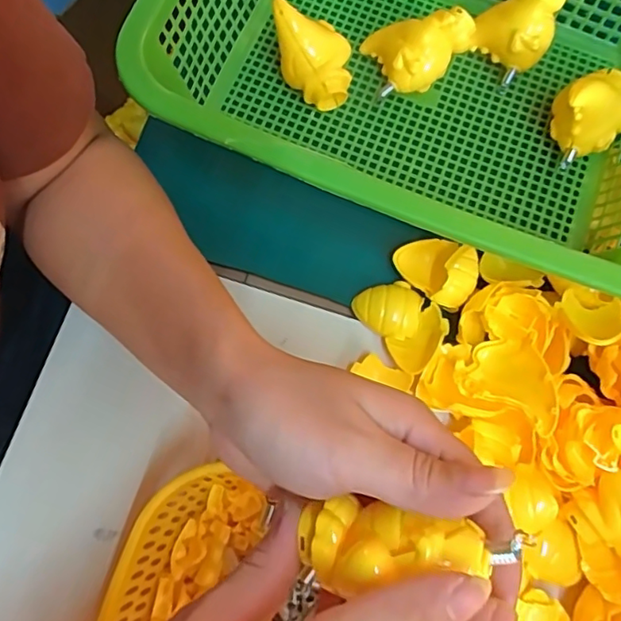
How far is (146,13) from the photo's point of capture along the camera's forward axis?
0.292m

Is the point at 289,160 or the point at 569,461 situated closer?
the point at 289,160

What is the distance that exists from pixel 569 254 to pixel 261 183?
7.60 inches

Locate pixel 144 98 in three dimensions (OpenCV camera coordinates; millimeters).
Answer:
(-93, -120, 296)

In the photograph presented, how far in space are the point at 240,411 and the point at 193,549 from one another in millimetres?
138

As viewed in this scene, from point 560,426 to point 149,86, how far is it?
295mm

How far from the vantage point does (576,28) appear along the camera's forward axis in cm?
40.9

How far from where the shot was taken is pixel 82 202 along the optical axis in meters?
0.303

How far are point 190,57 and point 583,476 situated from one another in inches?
13.58

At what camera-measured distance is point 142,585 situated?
0.988ft

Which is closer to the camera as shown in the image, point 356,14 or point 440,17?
point 440,17

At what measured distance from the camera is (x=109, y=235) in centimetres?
29.2

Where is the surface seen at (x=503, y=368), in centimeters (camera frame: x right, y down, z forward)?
(11.9, 3.2, 36.0)

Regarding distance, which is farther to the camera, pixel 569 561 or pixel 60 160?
pixel 569 561

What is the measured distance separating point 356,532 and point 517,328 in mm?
190

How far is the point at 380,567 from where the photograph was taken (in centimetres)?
20.0

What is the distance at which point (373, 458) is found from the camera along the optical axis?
206 millimetres

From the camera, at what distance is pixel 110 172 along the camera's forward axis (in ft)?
1.030

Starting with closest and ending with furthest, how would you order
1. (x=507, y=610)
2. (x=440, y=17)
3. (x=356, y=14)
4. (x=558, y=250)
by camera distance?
1. (x=507, y=610)
2. (x=558, y=250)
3. (x=440, y=17)
4. (x=356, y=14)

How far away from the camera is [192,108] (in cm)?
29.5

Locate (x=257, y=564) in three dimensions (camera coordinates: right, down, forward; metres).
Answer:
(-0.020, 0.089, 0.217)

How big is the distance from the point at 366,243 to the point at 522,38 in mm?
182

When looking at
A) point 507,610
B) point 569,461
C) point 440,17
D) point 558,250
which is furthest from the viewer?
point 440,17
